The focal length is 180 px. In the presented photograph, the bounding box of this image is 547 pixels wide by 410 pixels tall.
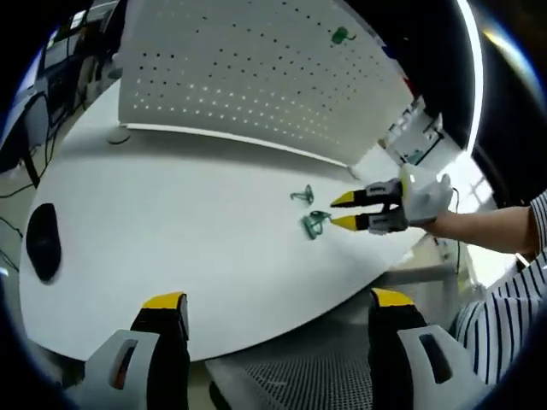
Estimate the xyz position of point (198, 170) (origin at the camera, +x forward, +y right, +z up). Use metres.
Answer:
(0.277, -0.128, 0.064)

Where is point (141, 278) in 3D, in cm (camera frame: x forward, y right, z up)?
(14.7, -14.6, -7.5)

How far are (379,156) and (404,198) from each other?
1.225 m

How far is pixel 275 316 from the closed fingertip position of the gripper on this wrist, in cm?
11.0

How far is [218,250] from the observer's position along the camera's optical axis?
0.710ft

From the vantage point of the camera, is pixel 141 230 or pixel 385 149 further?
pixel 385 149

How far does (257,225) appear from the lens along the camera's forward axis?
270mm

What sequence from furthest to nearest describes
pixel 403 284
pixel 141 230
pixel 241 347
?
pixel 403 284 > pixel 141 230 > pixel 241 347

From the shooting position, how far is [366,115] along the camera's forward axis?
1.377ft

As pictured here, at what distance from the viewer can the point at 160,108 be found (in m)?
0.249

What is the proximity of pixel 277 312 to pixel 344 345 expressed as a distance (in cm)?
13.0

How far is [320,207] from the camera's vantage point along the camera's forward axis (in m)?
0.376

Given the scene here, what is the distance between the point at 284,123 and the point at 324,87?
0.127 m

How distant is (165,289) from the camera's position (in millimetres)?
155

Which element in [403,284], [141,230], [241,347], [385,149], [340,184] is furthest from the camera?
[385,149]

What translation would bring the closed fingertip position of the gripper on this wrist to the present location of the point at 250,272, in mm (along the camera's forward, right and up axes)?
(95, -29, -30)

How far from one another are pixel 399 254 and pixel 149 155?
656 mm

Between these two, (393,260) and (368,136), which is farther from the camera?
(368,136)

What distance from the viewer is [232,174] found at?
310mm

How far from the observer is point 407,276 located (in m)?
0.321

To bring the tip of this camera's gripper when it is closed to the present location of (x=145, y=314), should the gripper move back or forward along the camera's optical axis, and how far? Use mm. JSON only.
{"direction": "back", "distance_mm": 63}

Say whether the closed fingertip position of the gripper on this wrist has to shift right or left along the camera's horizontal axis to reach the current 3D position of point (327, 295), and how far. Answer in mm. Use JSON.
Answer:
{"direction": "right", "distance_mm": 83}

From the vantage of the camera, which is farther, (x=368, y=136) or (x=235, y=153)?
(x=368, y=136)

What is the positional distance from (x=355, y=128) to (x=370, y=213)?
0.319 m

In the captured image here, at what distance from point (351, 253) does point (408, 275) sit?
0.172 m

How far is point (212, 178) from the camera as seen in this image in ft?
0.923

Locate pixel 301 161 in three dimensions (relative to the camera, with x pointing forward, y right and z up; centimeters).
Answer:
(45.8, 6.6, 12.3)
